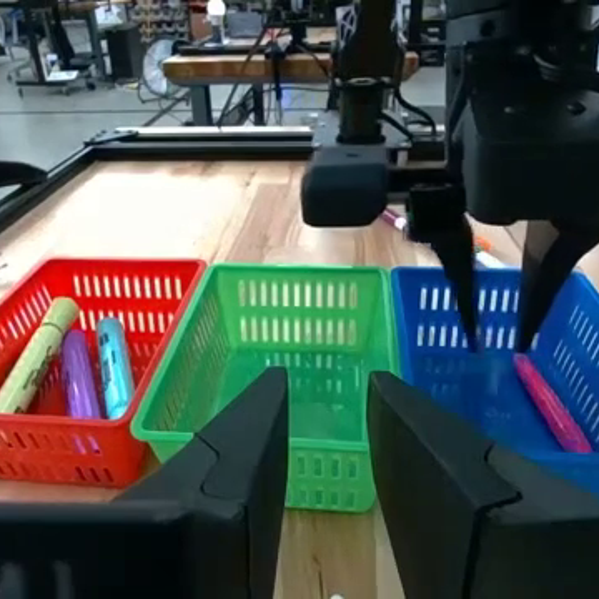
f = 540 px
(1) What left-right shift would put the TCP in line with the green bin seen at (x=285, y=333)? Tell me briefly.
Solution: 1.3 cm left.
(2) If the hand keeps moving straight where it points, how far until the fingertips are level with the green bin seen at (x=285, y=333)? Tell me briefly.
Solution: Close to 23.4 cm.
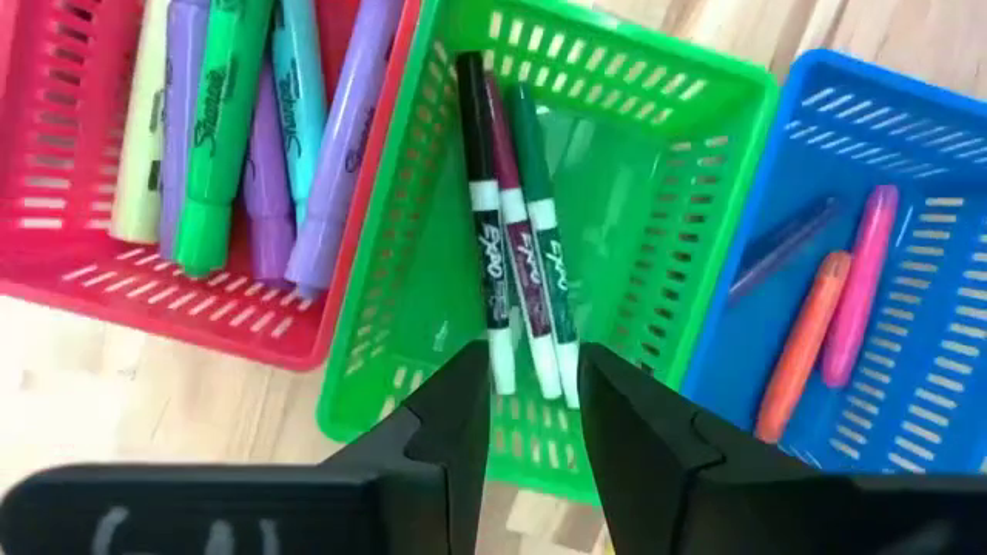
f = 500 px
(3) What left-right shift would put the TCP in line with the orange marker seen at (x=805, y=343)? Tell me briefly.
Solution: 12.1 cm right.
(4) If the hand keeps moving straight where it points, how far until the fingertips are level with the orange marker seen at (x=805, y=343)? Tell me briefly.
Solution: Close to 9.4 cm.
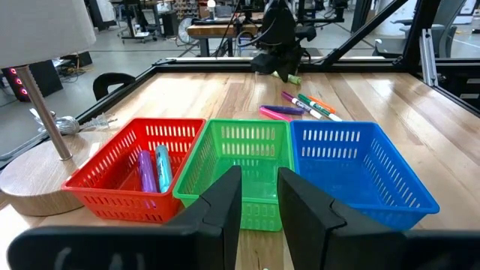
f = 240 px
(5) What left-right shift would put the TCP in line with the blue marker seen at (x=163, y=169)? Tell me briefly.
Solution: 10.9 cm left.
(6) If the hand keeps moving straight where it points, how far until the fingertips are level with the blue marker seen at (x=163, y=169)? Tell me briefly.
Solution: Close to 17.6 cm.
